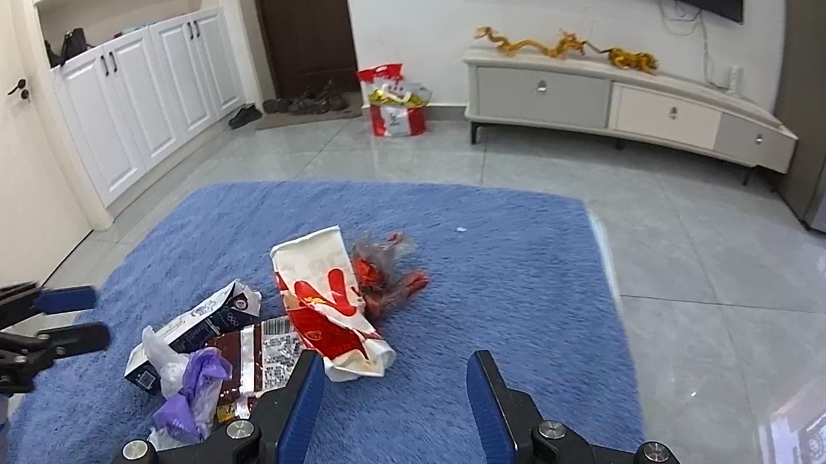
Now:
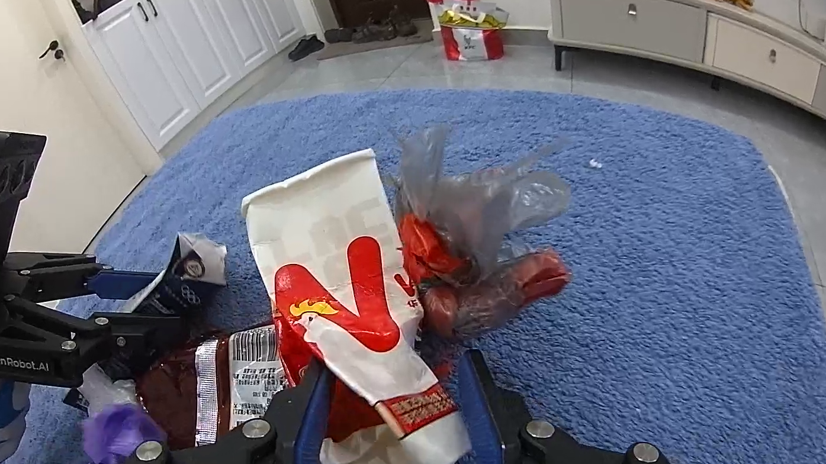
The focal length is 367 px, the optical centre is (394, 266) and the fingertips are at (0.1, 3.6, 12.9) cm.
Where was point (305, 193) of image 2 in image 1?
[305, 247]
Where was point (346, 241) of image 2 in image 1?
[326, 270]
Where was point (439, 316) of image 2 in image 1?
[372, 306]
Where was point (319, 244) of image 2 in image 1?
[313, 271]
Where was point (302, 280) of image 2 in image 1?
[307, 289]
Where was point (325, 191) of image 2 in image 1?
[315, 246]
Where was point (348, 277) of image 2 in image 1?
[328, 287]
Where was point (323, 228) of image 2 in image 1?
[315, 264]
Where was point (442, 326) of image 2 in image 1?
[372, 307]
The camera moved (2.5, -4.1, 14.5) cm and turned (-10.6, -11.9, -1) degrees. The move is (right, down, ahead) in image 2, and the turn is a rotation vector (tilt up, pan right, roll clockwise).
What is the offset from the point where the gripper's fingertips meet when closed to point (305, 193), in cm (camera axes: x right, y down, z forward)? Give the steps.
Same point in image 1: (305, 247)
Lens distortion: small
With the camera's turn undone = (305, 247) rotated by (10.6, 11.9, 1) degrees = (383, 178)
Parallax in x = 383 − 305 = 78 px
Pixels from centre = 383 − 394 = -11 px
Depth = (focal length × move right − pixels from centre × move ahead) / parallax = (367 × 2.5 − (-11) × 14.5) / 78 = (917.5 − (-159.5)) / 78 = 1077 / 78 = 13.8 cm
Right of the camera ≈ -3.4 cm
Down from the camera ≈ -2.9 cm
Offset = (right, down, depth) − fingertips = (-3.4, -2.9, 13.8) − (0.1, 3.6, 12.9) = (-3.5, -6.5, 0.9) cm
Would closing now pinch that exact spot? no
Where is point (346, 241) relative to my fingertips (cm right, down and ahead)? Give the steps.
Same point in image 1: (326, 270)
Lens distortion: small
With the camera's turn undone = (326, 270) rotated by (10.6, 11.9, 1) degrees = (403, 201)
Parallax in x = 403 − 346 = 57 px
Pixels from centre = 403 − 394 = 9 px
Depth = (focal length × move right − pixels from centre × move ahead) / parallax = (367 × 2.5 − 9 × 14.5) / 57 = (917.5 − 130.5) / 57 = 787 / 57 = 13.8 cm
Right of the camera = (x − centre x) × depth / focal length = (346 − 394) × 13.8 / 367 = -1.8 cm
Down from the camera = (y − centre y) × depth / focal length = (241 − 266) × 13.8 / 367 = -0.9 cm
Offset = (right, down, depth) − fingertips = (-1.8, -0.9, 13.8) − (0.1, 3.6, 12.9) = (-1.9, -4.5, 0.9) cm
Would closing now pinch that exact spot? no
